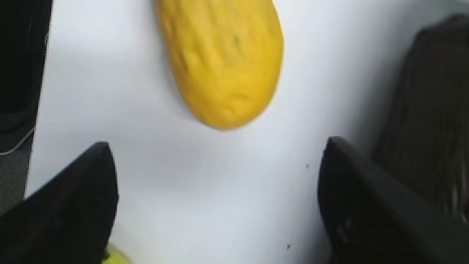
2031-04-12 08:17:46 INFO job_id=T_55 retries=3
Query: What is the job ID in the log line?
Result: T_55
Query: The mango @ (216,20): lateral and vertical shift needed to align the TCP? Round it.
Result: 0 in left; 1 in up
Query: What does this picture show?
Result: It shows a blurry close-up of a yellow, fruit-like object on a white surface, with two dark gripper fingers at the sides.
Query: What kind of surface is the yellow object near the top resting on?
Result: It is resting on a plain white surface.
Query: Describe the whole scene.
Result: A yellow, rounded object that looks like a piece of fruit lies on a white surface near the top of the view. Two dark gripper fingers reach in from the lower left and lower right, and part of another yellow object shows at the bottom edge. A large dark object is on the right, and there is a dark area on the left.
Query: Report the distance the mango @ (216,20) lies ahead of the fingertips along the gripper's heading. Round it.
Result: approximately 3 in
